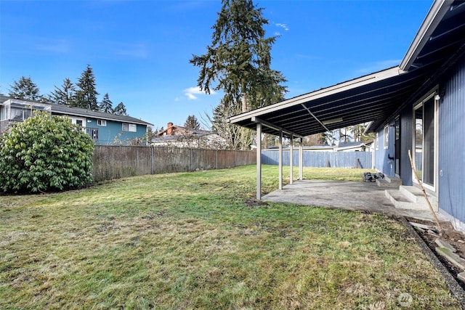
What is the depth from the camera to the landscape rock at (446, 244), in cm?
276.3
